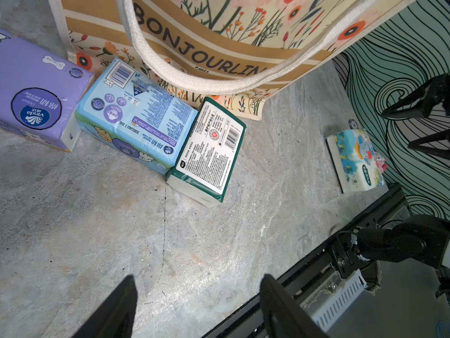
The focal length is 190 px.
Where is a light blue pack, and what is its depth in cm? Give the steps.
Position in the image: (128, 111)
Opposite edges: (117, 148), (158, 85)
Apparent size = sqrt((158 - 117)^2 + (148 - 85)^2) = 75 px
True size ≈ 10.3 cm
Distance = focal length * true size / apparent size = 190 * 10.3 / 75 = 26.1 cm
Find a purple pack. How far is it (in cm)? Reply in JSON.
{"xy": [2, 81], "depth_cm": 20.6}
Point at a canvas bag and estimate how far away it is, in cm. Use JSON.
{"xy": [222, 40], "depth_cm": 20.8}
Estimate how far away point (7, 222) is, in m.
0.23
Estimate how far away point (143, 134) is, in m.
0.25
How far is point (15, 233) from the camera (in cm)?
22.6
